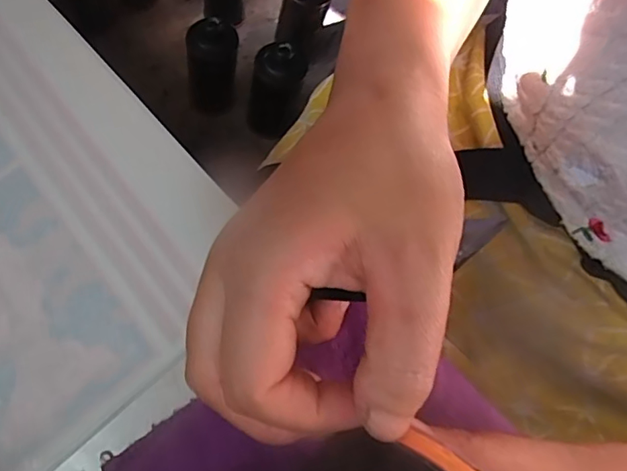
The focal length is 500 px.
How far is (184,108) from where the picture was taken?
2.821 ft

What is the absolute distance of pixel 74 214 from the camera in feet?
0.867

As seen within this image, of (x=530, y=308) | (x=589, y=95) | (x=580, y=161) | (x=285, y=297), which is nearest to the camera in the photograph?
(x=285, y=297)

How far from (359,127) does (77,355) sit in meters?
0.179

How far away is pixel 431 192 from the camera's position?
0.174m

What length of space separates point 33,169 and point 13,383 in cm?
11.7

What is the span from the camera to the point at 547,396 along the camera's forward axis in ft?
1.149

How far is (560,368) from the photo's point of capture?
1.078 feet

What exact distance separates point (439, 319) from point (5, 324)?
8.25 inches

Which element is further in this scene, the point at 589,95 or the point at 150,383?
the point at 150,383

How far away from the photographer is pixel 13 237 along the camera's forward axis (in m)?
0.253

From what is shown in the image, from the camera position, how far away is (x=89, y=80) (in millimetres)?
288

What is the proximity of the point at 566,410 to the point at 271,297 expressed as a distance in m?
0.262

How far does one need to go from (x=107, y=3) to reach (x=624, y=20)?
85.6 centimetres

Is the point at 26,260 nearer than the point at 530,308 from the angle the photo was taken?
Yes

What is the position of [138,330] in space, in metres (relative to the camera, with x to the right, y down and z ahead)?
(-0.091, 0.049, 0.254)

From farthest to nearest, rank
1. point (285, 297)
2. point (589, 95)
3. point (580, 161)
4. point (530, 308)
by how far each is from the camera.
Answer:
point (530, 308) > point (580, 161) > point (589, 95) > point (285, 297)

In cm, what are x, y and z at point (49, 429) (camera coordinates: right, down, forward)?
(-12.8, 9.4, 23.5)

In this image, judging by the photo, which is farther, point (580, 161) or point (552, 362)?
point (552, 362)

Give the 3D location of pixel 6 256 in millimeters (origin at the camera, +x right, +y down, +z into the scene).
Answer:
(-166, 12, 249)

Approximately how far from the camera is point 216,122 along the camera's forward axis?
84.8 cm

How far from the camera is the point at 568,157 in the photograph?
9.75 inches

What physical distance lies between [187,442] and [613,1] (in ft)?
0.775
